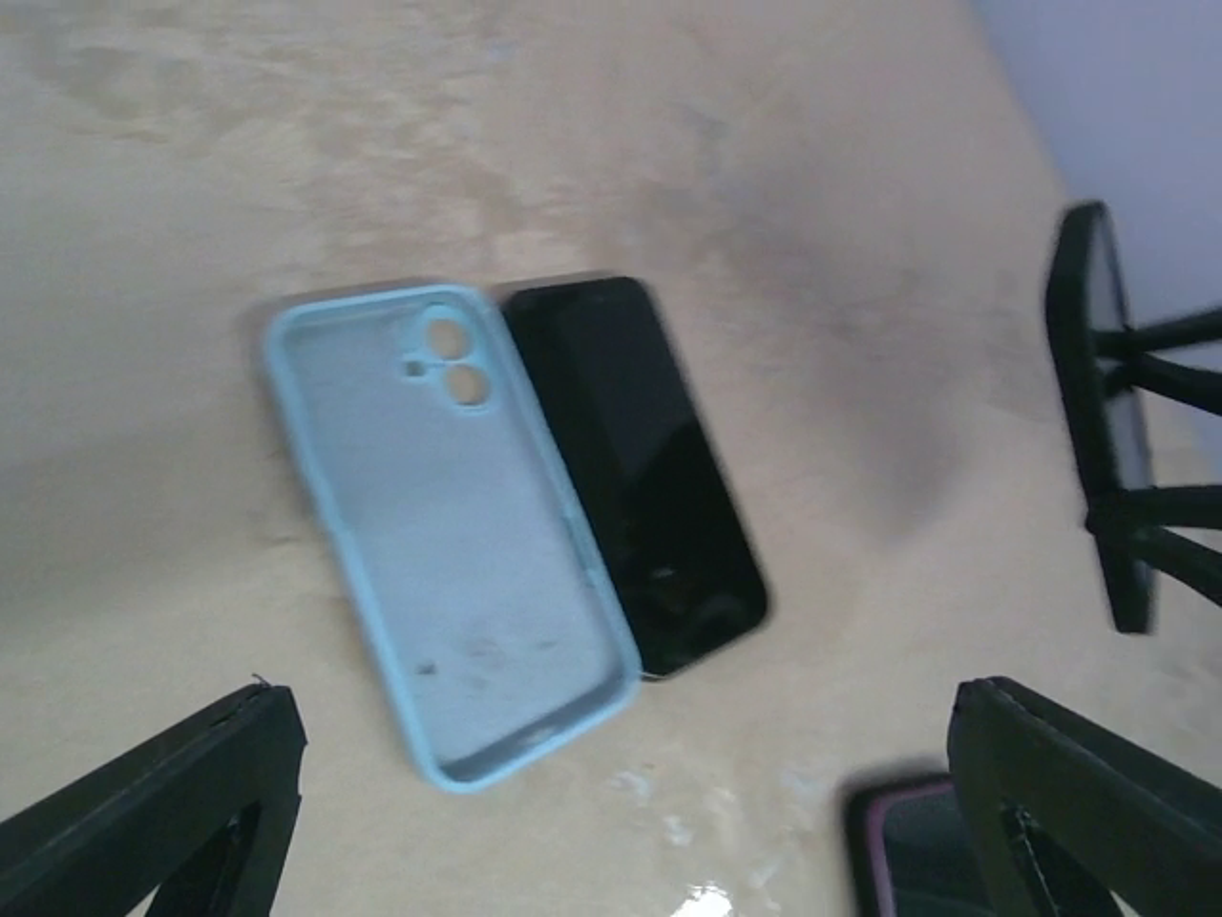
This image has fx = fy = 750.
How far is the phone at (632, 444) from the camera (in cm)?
27.7
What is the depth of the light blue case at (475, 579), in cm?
23.2
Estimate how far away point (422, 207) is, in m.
0.271
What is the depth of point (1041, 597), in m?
0.398
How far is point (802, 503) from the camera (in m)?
0.325
